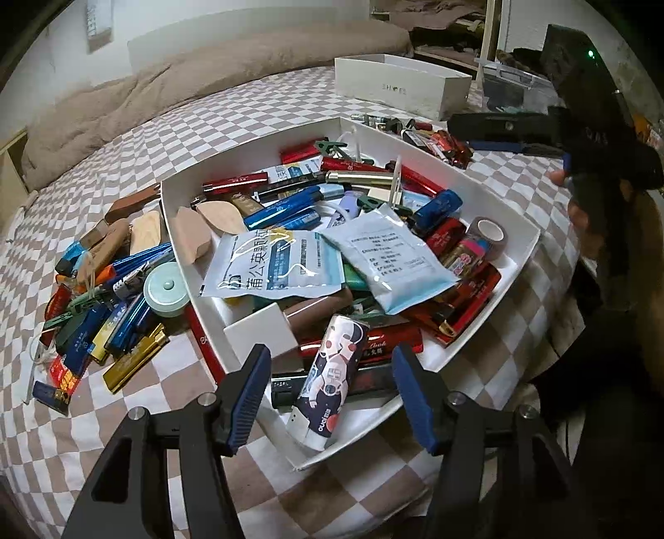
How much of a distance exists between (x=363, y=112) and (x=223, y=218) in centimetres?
43.2

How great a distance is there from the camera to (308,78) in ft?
2.250

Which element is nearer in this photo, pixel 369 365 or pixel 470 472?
pixel 470 472

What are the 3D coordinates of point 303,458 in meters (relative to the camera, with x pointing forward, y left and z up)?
(0.106, 0.013, -0.087)

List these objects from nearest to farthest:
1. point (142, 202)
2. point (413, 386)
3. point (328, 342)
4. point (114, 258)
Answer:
point (413, 386)
point (328, 342)
point (114, 258)
point (142, 202)

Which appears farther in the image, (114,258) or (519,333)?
(114,258)

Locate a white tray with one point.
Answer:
[519,257]

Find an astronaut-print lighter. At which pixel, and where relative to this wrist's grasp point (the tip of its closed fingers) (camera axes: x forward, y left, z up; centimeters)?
(332, 377), offset (0.6, -0.2, -1.7)

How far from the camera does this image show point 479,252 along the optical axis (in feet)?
0.623

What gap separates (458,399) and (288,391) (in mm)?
103

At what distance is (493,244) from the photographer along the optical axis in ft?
0.646

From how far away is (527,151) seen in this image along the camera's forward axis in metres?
0.158

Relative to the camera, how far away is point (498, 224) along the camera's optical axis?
212mm

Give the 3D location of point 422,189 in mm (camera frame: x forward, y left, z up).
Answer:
(258, -104, 106)

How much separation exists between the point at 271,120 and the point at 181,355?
0.479m

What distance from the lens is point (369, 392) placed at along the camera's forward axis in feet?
0.464

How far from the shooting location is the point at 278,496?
0.368 feet

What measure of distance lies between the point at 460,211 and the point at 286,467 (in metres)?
0.283

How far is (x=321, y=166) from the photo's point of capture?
0.276m
